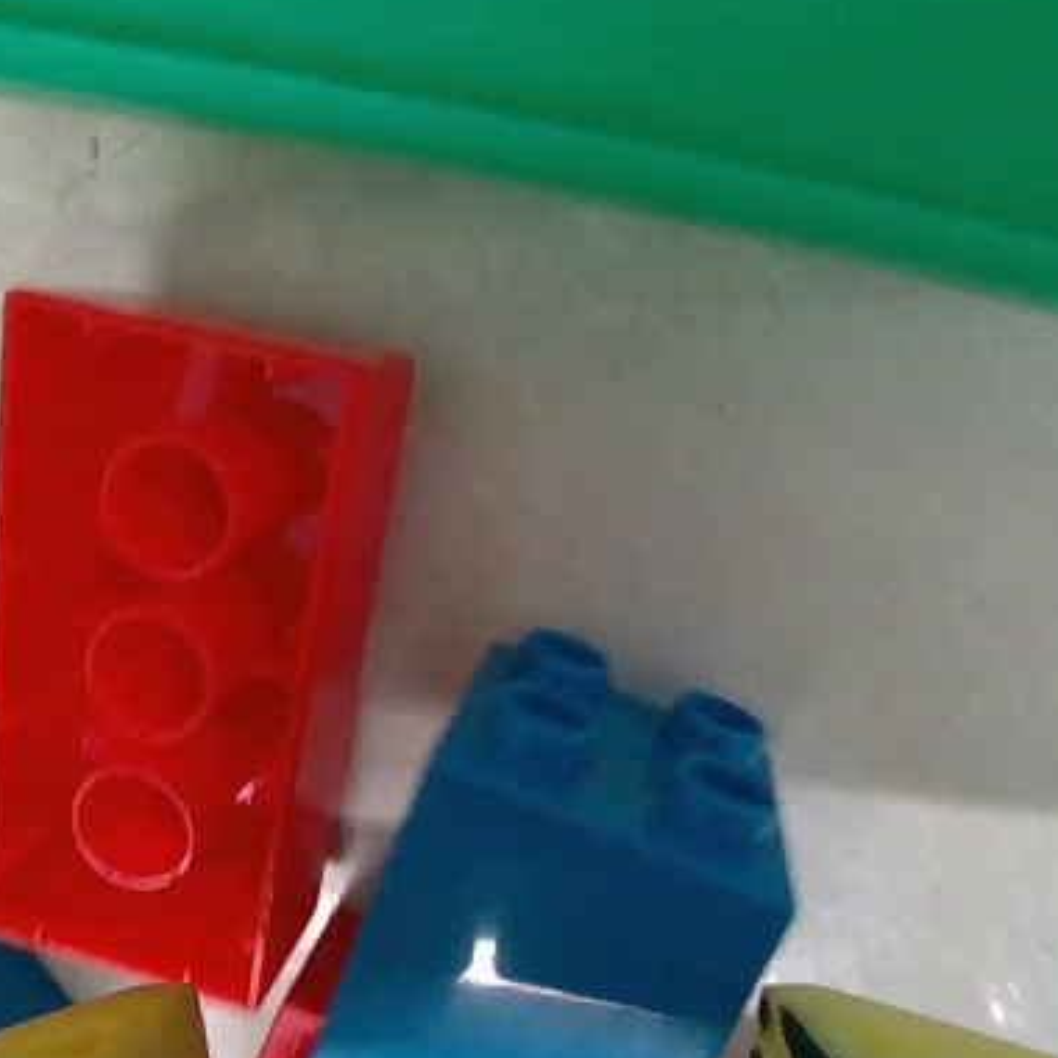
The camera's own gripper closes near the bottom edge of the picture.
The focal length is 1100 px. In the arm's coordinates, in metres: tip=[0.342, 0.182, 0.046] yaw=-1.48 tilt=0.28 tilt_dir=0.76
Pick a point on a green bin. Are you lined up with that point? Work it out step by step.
Green bin: at (694, 98)
Spot straight below the gripper: (483, 1023)
Error right in the image ≈ 0.016 m
Error up in the image ≈ 0.072 m
Image right, in the arm's axes = (cos(yaw), sin(yaw)) = (cos(-1.48), sin(-1.48)) = (0.091, -0.996)
Image up, in the arm's axes = (-sin(yaw), cos(yaw)) = (0.996, 0.091)
Move = error right · image right + error up · image up = 0.016 · (0.091, -0.996) + 0.072 · (0.996, 0.091) = (0.073, -0.009) m
New position = tip + move = (0.342, 0.182) + (0.073, -0.009) = (0.415, 0.173) m
Length of the move = √(0.073² + (-0.009)²) = 0.074 m
Lined up (within 0.02 m)? 0.074 ≥ 0.02, so no
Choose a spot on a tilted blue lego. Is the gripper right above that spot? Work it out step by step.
Tilted blue lego: at (547, 934)
Spot straight below the gripper: (483, 1023)
Error right in the image ≈ 0.006 m
Error up in the image ≈ 0.010 m
Image right, in the arm's axes = (cos(yaw), sin(yaw)) = (cos(-1.48), sin(-1.48)) = (0.091, -0.996)
Image up, in the arm's axes = (-sin(yaw), cos(yaw)) = (0.996, 0.091)
Move = error right · image right + error up · image up = 0.006 · (0.091, -0.996) + 0.010 · (0.996, 0.091) = (0.011, -0.005) m
New position = tip + move = (0.342, 0.182) + (0.011, -0.005) = (0.353, 0.177) m
Length of the move = √(0.011² + (-0.005)²) = 0.012 m
Lined up (within 0.02 m)? 0.012 < 0.02, so yes
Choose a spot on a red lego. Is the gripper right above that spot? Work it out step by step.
Red lego: at (182, 669)
Spot straight below the gripper: (483, 1023)
Error right in the image ≈ -0.027 m
Error up in the image ≈ 0.030 m
Image right, in the arm's axes = (cos(yaw), sin(yaw)) = (cos(-1.48), sin(-1.48)) = (0.091, -0.996)
Image up, in the arm's axes = (-sin(yaw), cos(yaw)) = (0.996, 0.091)
Move = error right · image right + error up · image up = -0.027 · (0.091, -0.996) + 0.030 · (0.996, 0.091) = (0.027, 0.030) m
New position = tip + move = (0.342, 0.182) + (0.027, 0.030) = (0.369, 0.212) m
Length of the move = √(0.027² + 0.030²) = 0.040 m
Lined up (within 0.02 m)? 0.040 ≥ 0.02, so no
